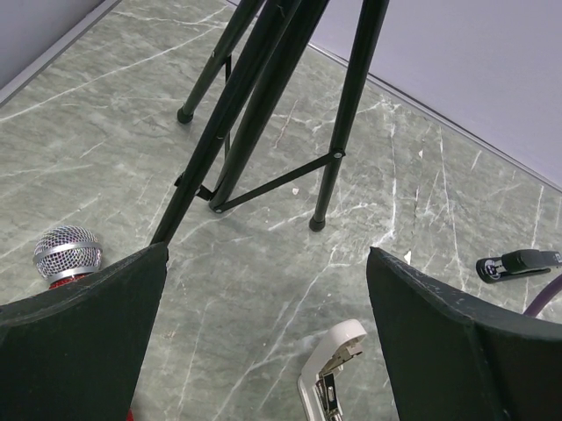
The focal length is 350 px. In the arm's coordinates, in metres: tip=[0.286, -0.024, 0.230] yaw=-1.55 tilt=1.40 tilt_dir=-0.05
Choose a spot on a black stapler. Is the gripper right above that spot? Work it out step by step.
Black stapler: pixel (522, 263)
Spot straight below the gripper: (189, 331)
Error right in the picture ~ 0.408 m
Error up in the picture ~ 0.105 m
Picture right, in the arm's axes = (cos(yaw), sin(yaw)) = (cos(-1.55), sin(-1.55)) = (0.021, -1.000)
Picture up, in the arm's axes = (-sin(yaw), cos(yaw)) = (1.000, 0.021)
Move = error right * picture right + error up * picture up = 0.408 * (0.021, -1.000) + 0.105 * (1.000, 0.021) = (0.114, -0.406) m
Target = tip + move = (0.286, -0.024) + (0.114, -0.406) = (0.400, -0.430) m
Distance to move = sqrt(0.114**2 + (-0.406)**2) = 0.422 m
Lined up (within 0.02 m)? 0.422 >= 0.02, so no
